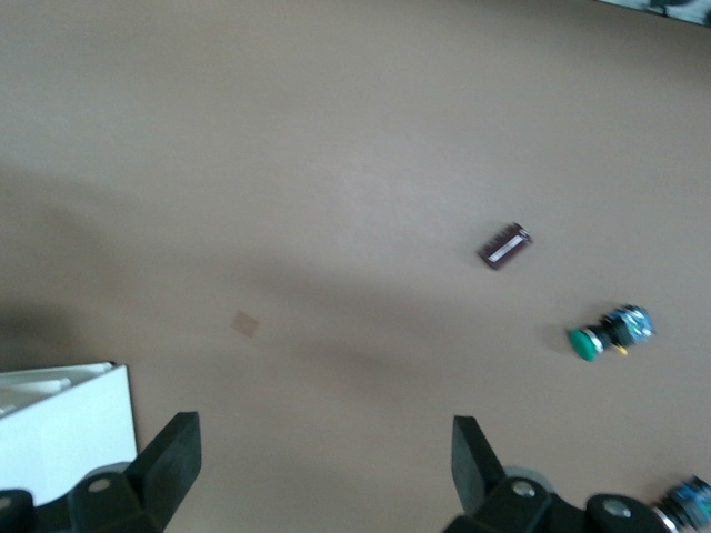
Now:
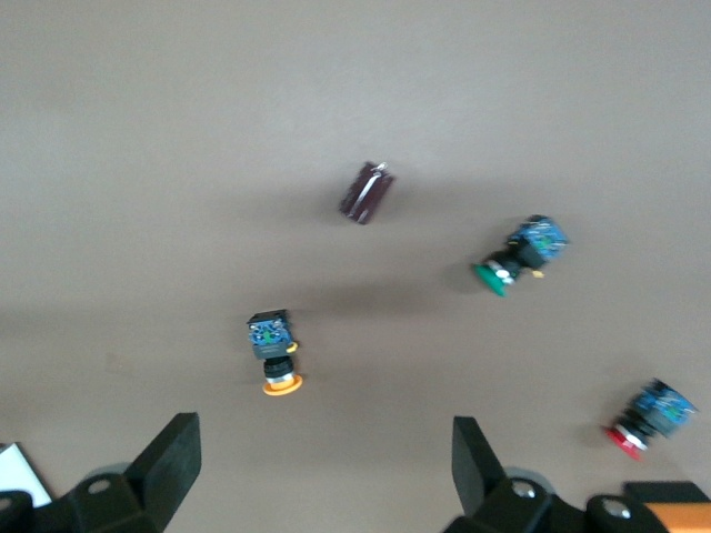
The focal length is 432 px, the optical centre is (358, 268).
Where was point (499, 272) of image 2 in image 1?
[594, 340]
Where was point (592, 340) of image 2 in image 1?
[649, 423]
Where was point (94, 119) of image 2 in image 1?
[313, 127]
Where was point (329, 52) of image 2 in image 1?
[509, 136]
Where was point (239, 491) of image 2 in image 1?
[300, 470]
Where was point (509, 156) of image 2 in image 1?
[621, 252]
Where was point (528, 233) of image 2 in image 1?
[625, 316]
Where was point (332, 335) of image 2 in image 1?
[435, 354]
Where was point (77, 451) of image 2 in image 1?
[173, 389]
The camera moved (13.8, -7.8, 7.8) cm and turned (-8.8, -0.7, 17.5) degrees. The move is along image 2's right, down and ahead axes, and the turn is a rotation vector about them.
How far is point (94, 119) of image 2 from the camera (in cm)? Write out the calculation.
Same point in image 1: (313, 127)
Lens distortion: small
With the camera's turn undone = (313, 127) rotated by (8.8, 0.7, -17.5) degrees = (262, 72)
Disparity in x = 262 − 94 = 168 px
Pixels from centre = 262 − 358 = -96 px
Depth = (focal length × move right − pixels from centre × move ahead) / disparity = (432 × 13.8 − (-96) × 7.8) / 168 = (5961.6 − (-748.8)) / 168 = 6710.4 / 168 = 39.9 cm
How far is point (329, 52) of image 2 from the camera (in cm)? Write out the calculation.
Same point in image 1: (509, 136)
Lens distortion: small
With the camera's turn undone = (509, 136) rotated by (8.8, 0.7, -17.5) degrees = (465, 15)
Disparity in x = 465 − 329 = 136 px
Pixels from centre = 465 − 358 = 107 px
Depth = (focal length × move right − pixels from centre × move ahead) / disparity = (432 × 13.8 − 107 × 7.8) / 136 = (5961.6 − 834.6) / 136 = 5127 / 136 = 37.7 cm
